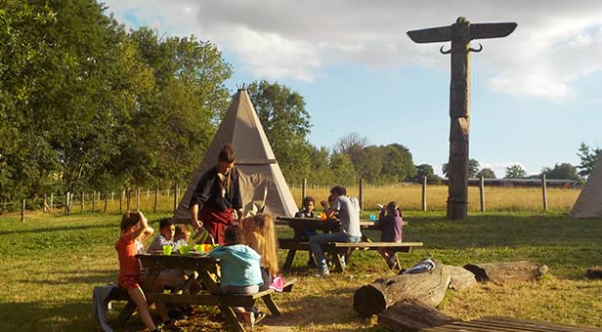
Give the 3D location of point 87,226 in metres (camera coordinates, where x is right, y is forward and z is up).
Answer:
(-6.30, 19.39, -1.77)

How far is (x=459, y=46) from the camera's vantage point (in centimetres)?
1766

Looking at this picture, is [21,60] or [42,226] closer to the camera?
[21,60]

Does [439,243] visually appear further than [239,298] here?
Yes

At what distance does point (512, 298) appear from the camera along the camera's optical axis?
763cm

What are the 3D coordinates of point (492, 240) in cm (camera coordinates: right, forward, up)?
(392, 1350, -153)

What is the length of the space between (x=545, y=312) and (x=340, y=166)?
6101cm

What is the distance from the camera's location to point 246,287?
588 centimetres

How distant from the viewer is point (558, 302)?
7.49 metres

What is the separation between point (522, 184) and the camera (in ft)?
231

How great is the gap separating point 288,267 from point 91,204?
26483 mm

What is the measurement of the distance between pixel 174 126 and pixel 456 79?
2164 centimetres

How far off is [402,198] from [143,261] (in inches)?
862

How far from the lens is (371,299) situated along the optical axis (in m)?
6.47

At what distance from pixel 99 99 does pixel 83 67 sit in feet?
4.88

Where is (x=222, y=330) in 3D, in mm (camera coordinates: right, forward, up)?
(-726, 6066, -1519)

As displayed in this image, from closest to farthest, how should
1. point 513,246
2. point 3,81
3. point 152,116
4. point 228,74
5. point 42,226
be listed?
point 513,246, point 3,81, point 42,226, point 152,116, point 228,74

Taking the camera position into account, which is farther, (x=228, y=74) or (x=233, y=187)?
(x=228, y=74)

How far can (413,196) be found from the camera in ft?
92.2

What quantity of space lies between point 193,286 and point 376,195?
23.9 m

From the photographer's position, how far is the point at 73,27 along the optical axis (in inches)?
1002

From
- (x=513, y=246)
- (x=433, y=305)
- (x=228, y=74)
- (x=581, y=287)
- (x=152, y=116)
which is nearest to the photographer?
(x=433, y=305)

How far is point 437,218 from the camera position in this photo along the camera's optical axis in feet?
61.1
